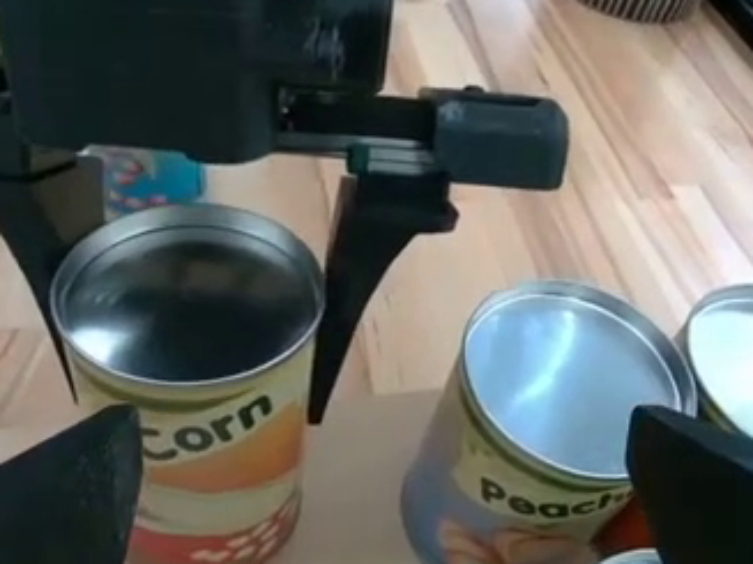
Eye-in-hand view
Side of the corn can with respect to the end effector: left or right?
left

How far forward until the jaws are level with the corn can? No need to be exact.
6 cm

